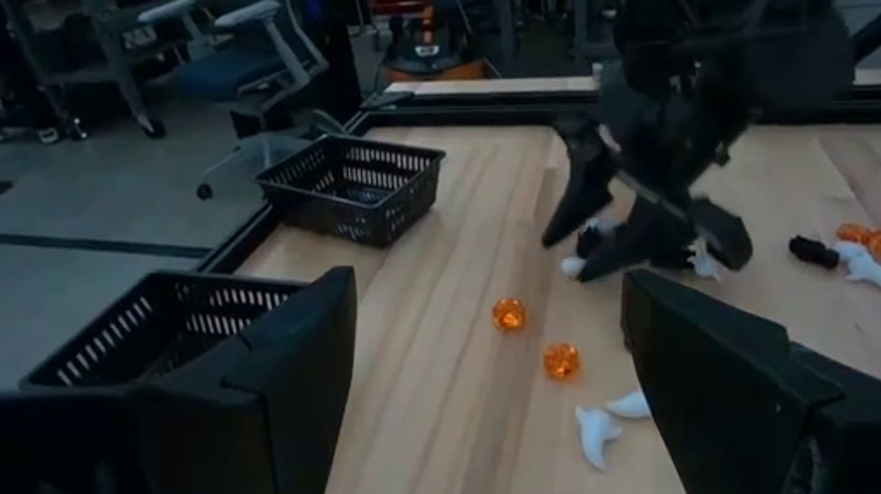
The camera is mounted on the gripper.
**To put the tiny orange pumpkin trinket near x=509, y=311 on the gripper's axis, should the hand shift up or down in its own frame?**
down

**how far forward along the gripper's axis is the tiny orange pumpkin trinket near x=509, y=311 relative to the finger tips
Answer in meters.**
0.245

